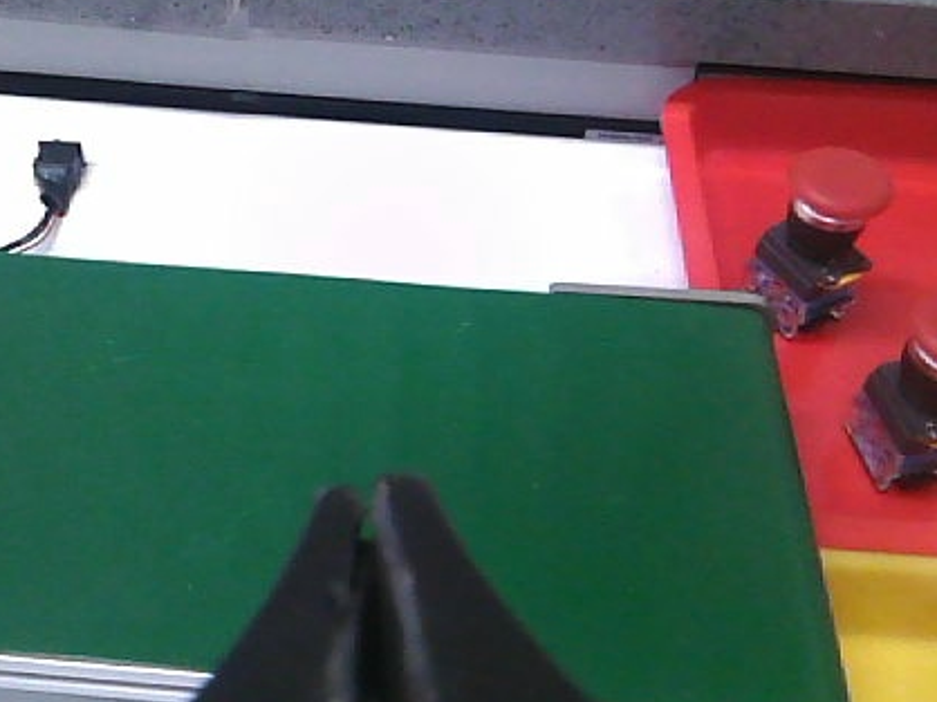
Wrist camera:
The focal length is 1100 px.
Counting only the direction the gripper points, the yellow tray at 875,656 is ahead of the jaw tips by 0.209 m.
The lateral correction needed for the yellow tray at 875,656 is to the right.
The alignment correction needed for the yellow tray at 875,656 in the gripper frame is 0.168 m to the right and 0.183 m down.
